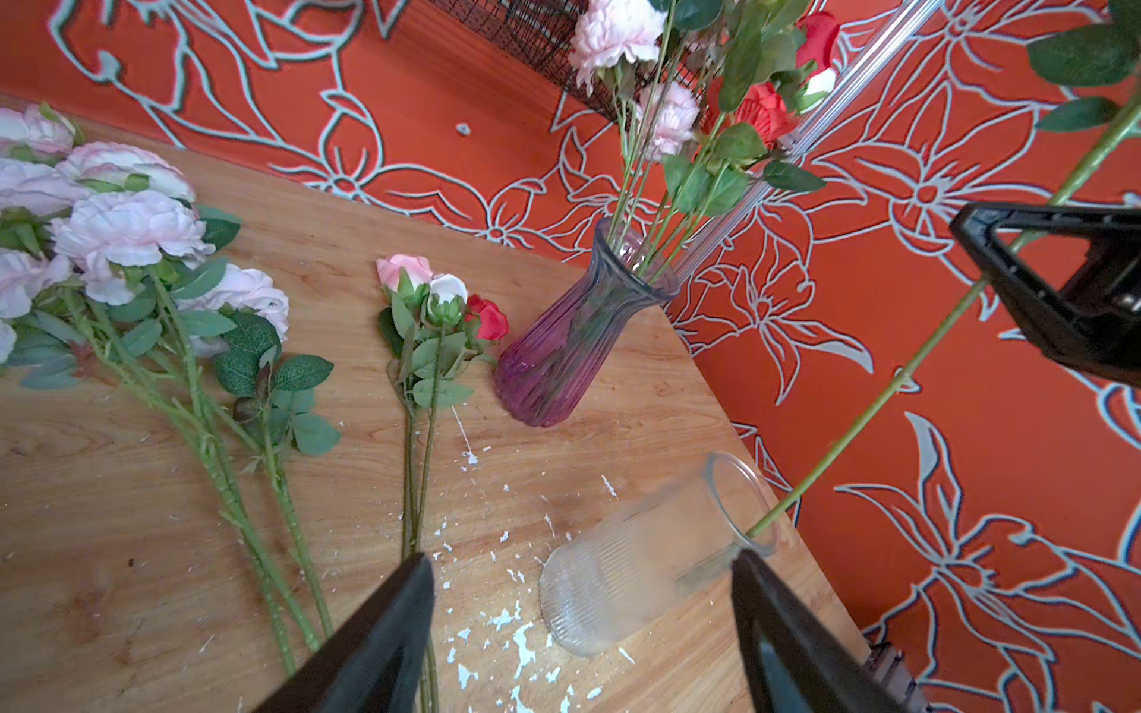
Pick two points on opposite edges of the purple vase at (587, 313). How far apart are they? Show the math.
Physical size ≈ 21.1 cm
Edge pixels: (505, 406), (640, 256)
Size in the image = √((640 - 505)² + (406 - 256)²) = 202 px
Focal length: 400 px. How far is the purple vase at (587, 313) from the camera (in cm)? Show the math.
Depth = focal length × physical size / size in the image = 400 × 21.1 / 202 = 41.8 cm
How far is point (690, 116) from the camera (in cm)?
35.7
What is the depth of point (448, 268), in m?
0.56
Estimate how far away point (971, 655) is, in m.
0.56
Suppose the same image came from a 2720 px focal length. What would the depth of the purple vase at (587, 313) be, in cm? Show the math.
Depth = focal length × physical size / size in the image = 2720 × 21.1 / 202 = 284.1 cm
